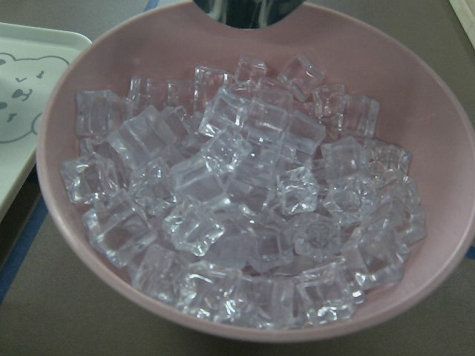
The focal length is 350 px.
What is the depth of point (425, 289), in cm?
12.1
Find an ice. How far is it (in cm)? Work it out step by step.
Pixel: (300, 76)
Opposite edges: (288, 63), (314, 89)
Apparent size = sqrt((314 - 288)^2 + (89 - 63)^2) = 37 px
Physical size: about 2.5 cm
Depth = focal length * physical size / apparent size = 350 * 2.5 / 37 = 23.6 cm
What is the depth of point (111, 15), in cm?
35.9
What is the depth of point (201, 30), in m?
0.220
